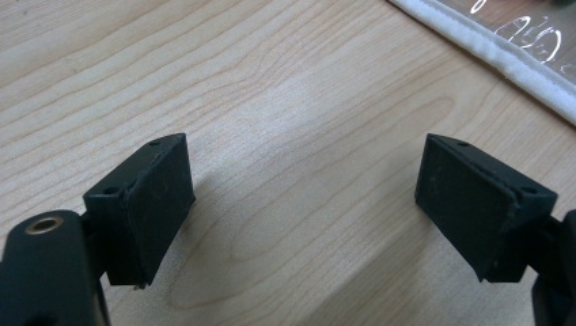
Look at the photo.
distance from camera to point column 526, row 189: 6.1 centimetres.
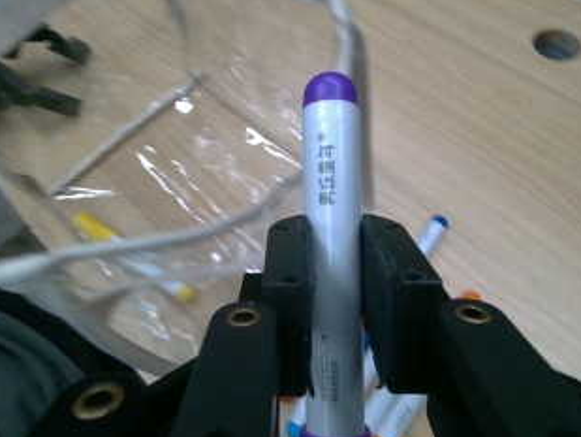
distance from camera to point column 549, row 76: 41.2 centimetres.
